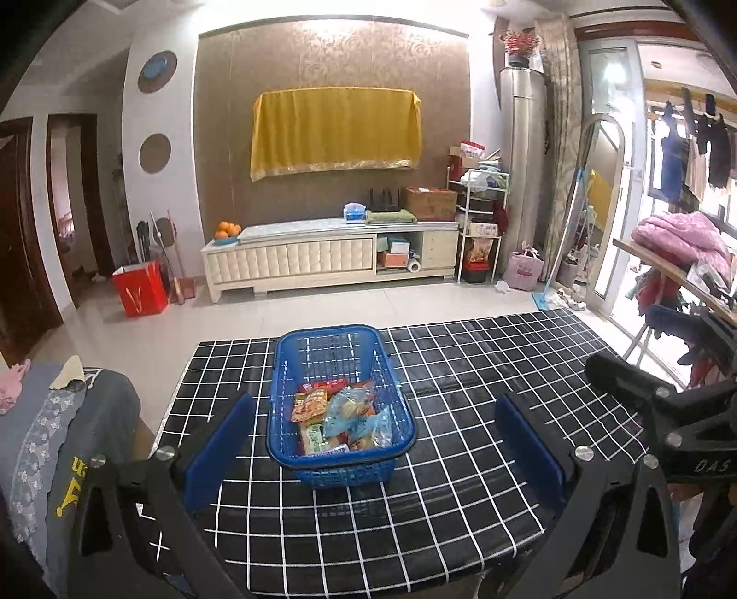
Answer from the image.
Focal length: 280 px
Q1. Depth of the point at (500, 89) from the viewer?
A1. 1.479 m

Q2. depth from camera for the point at (306, 390)
A2. 0.481 m

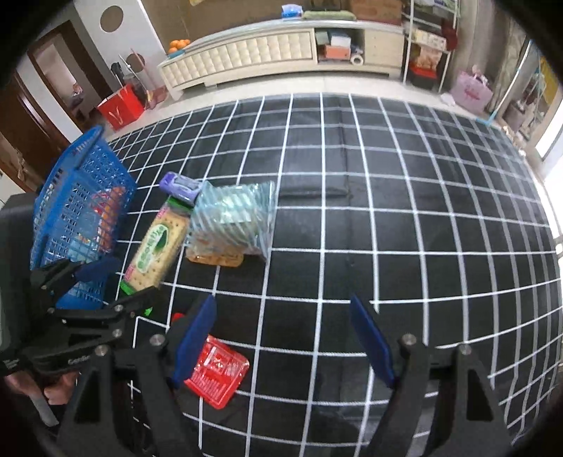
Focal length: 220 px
Q3. Depth of the point at (137, 174) from the viewer?
A3. 0.301 m

Q4. depth from camera for the point at (346, 324)
A4. 0.165 m

